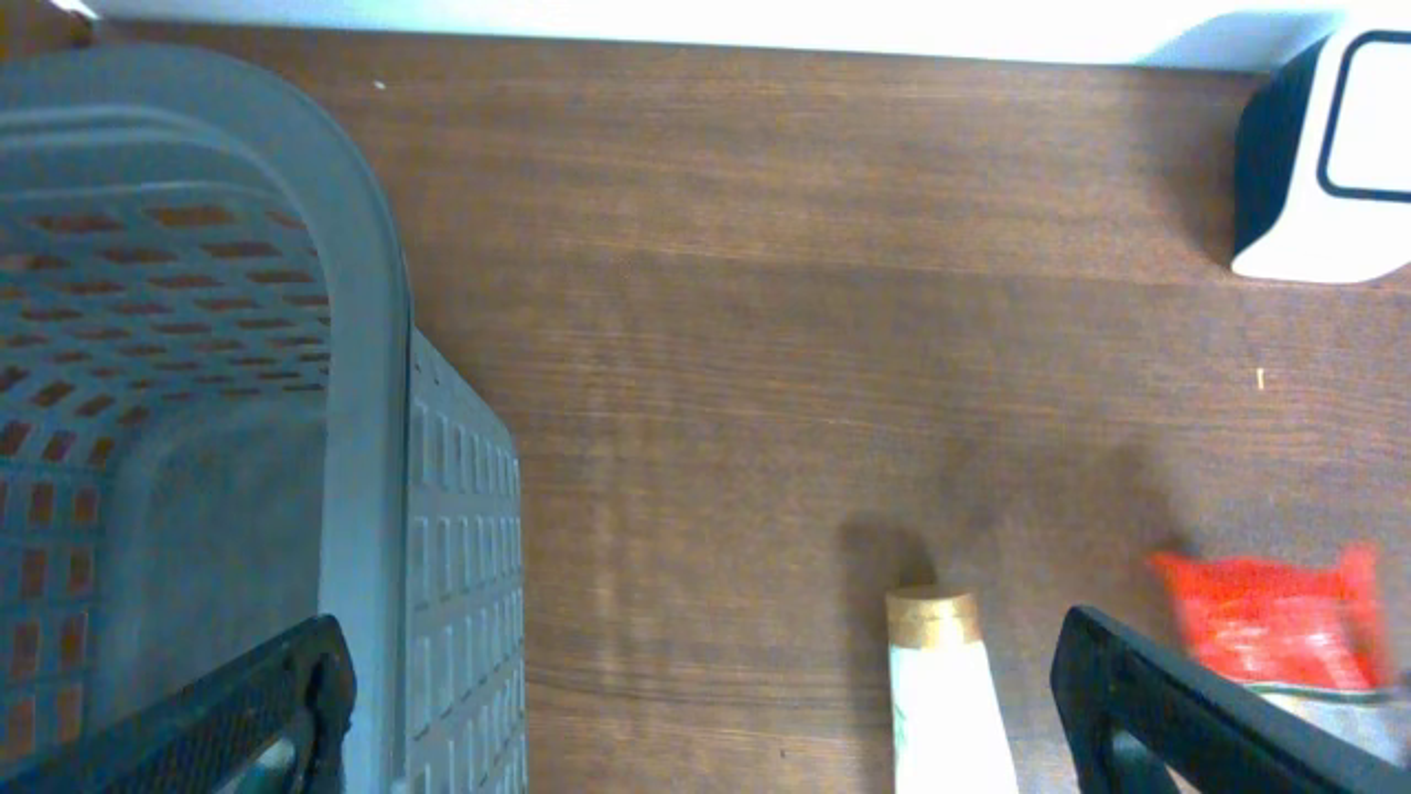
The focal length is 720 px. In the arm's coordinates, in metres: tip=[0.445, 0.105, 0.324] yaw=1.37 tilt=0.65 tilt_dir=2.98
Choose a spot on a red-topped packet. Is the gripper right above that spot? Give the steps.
Red-topped packet: at (1282, 625)
Where the gripper would land: (719, 565)
Error right in the image ≈ 0.303 m
Error up in the image ≈ -0.027 m
Image right, in the arm's axes = (cos(yaw), sin(yaw)) = (cos(1.37), sin(1.37)) = (0.199, 0.980)
Image up, in the arm's axes = (-sin(yaw), cos(yaw)) = (-0.980, 0.199)
Move = error right · image right + error up · image up = 0.303 · (0.199, 0.980) + (-0.027) · (-0.980, 0.199) = (0.087, 0.292) m
New position = tip + move = (0.445, 0.105) + (0.087, 0.292) = (0.532, 0.397) m
Length of the move = √(0.087² + 0.292²) = 0.305 m
Lined up (within 0.02 m)? 0.305 ≥ 0.02, so no
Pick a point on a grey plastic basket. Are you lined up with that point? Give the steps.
Grey plastic basket: at (261, 464)
Where the gripper would land: (719, 565)
Error right in the image ≈ -0.279 m
Error up in the image ≈ 0.057 m
Image right, in the arm's axes = (cos(yaw), sin(yaw)) = (cos(1.37), sin(1.37)) = (0.199, 0.980)
Image up, in the arm's axes = (-sin(yaw), cos(yaw)) = (-0.980, 0.199)
Move = error right · image right + error up · image up = -0.279 · (0.199, 0.980) + 0.057 · (-0.980, 0.199) = (-0.111, -0.262) m
New position = tip + move = (0.445, 0.105) + (-0.111, -0.262) = (0.334, -0.157) m
Length of the move = √((-0.111)² + (-0.262)²) = 0.285 m
Lined up (within 0.02 m)? 0.285 ≥ 0.02, so no
